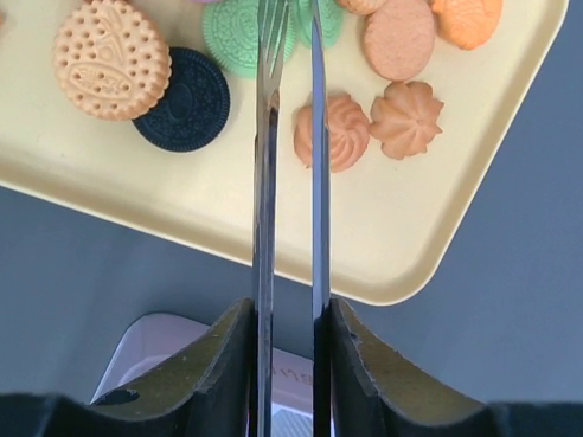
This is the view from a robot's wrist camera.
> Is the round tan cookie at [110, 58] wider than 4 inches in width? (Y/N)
N
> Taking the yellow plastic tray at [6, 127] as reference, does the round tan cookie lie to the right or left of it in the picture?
right
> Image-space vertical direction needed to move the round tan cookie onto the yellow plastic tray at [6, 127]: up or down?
down
